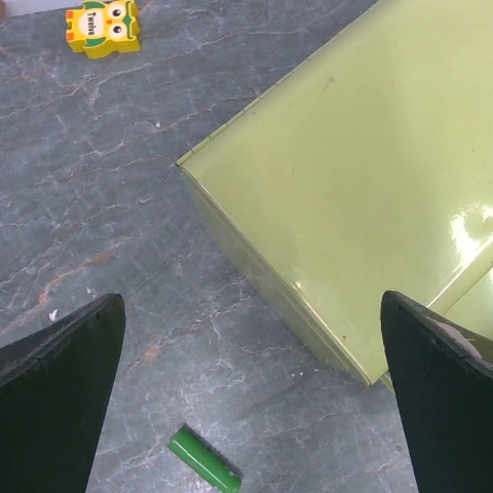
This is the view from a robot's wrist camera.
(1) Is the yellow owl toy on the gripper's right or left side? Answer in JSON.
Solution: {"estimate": "left"}
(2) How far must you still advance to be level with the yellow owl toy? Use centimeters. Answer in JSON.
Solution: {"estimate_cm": 36.6}
